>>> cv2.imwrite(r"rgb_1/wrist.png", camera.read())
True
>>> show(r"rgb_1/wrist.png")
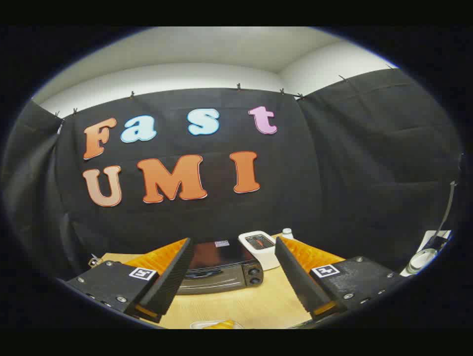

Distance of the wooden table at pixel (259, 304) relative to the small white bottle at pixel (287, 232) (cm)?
34.7
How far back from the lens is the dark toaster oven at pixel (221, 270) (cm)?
36.8
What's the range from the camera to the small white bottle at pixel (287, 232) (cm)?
60.3
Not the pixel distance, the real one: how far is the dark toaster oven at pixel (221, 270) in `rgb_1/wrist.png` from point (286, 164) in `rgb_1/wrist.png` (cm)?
82.2
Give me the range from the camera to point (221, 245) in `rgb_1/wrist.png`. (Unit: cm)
53.6
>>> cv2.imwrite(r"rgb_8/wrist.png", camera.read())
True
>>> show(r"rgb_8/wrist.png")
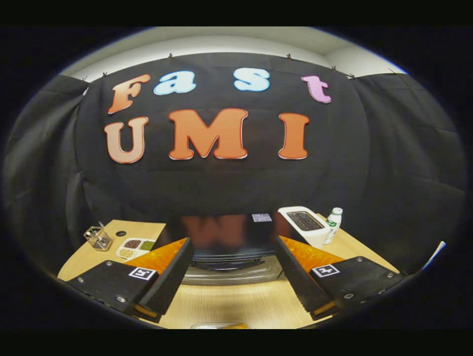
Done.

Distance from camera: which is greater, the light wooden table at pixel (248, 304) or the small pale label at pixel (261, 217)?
small pale label
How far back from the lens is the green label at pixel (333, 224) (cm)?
47.2
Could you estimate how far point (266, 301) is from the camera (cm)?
29.2
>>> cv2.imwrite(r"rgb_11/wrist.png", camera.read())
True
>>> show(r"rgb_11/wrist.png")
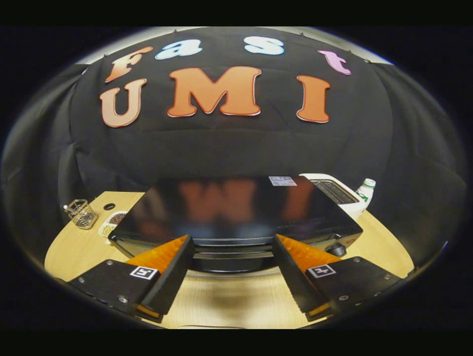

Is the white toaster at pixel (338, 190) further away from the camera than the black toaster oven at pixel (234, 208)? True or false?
True
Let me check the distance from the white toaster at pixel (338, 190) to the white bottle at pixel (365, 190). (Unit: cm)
10.1
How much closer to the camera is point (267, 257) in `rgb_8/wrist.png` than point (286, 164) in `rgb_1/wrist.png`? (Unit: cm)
72.8
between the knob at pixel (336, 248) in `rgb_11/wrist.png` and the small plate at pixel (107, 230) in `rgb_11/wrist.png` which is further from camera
small plate
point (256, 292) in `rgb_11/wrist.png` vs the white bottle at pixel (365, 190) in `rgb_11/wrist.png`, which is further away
white bottle at pixel (365, 190) in `rgb_11/wrist.png`
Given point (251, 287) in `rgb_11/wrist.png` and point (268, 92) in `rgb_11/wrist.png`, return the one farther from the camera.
point (268, 92) in `rgb_11/wrist.png`
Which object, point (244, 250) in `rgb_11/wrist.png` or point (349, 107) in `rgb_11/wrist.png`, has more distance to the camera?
point (349, 107) in `rgb_11/wrist.png`
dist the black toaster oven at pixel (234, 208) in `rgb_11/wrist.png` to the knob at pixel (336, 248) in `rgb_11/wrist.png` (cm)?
17.8
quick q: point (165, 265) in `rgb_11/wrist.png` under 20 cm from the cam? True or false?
True
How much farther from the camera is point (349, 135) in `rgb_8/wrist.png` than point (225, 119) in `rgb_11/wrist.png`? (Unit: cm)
15.4
